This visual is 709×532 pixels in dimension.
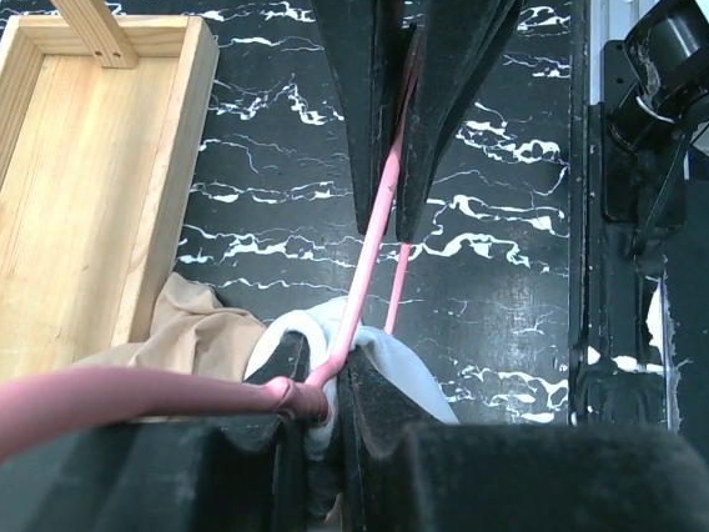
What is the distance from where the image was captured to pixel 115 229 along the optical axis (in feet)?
1.639

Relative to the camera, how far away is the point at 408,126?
128 millimetres

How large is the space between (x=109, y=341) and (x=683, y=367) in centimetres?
52.0

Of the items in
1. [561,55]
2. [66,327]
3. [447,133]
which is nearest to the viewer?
[447,133]

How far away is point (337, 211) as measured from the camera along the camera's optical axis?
0.492 m

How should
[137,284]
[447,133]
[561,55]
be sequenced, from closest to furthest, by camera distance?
[447,133]
[137,284]
[561,55]

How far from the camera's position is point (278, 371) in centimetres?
10.4

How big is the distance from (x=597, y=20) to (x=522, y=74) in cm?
10.3

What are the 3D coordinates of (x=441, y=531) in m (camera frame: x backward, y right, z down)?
(-0.029, 0.005, 0.016)

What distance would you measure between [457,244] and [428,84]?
1.191ft

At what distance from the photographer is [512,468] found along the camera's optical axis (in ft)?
0.105

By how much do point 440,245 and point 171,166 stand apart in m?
0.273

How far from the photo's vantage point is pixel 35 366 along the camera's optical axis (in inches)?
18.12

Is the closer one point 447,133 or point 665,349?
point 447,133

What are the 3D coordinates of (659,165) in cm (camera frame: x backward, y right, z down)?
(-46.4, 28.1, -9.2)

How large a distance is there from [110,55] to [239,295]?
31.9cm

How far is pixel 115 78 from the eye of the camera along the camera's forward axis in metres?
0.558

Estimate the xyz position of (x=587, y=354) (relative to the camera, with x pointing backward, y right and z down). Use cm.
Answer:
(-43.6, 20.4, 7.7)

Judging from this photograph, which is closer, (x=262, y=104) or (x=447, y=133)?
(x=447, y=133)

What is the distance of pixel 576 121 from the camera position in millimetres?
501

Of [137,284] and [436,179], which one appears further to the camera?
[436,179]

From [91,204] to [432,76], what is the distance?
0.495 metres

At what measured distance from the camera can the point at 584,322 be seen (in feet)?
1.456
